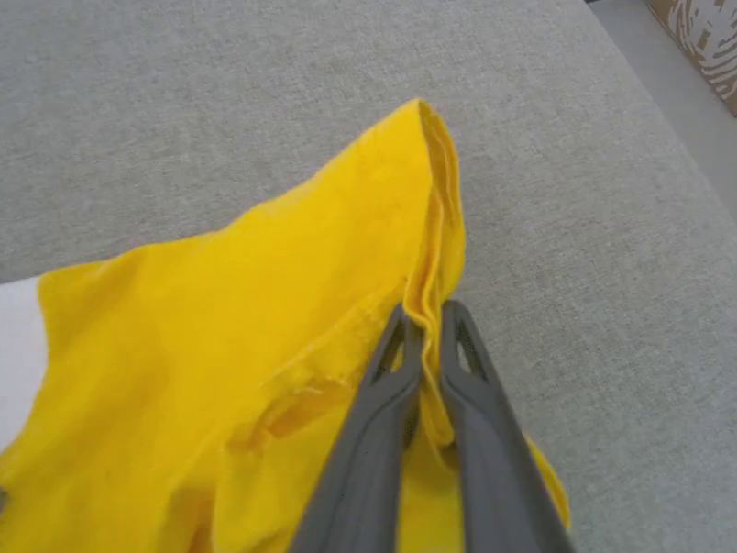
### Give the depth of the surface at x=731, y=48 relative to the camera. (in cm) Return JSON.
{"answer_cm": 52.0}

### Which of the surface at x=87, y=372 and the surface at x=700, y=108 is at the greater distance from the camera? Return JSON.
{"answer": "surface at x=700, y=108"}

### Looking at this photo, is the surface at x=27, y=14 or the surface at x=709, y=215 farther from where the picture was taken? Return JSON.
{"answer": "surface at x=27, y=14"}

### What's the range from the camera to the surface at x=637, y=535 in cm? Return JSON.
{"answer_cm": 13.8}

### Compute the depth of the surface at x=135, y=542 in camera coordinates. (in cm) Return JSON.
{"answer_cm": 13.0}

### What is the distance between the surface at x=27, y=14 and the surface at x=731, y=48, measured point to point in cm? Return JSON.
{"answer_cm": 73.0}

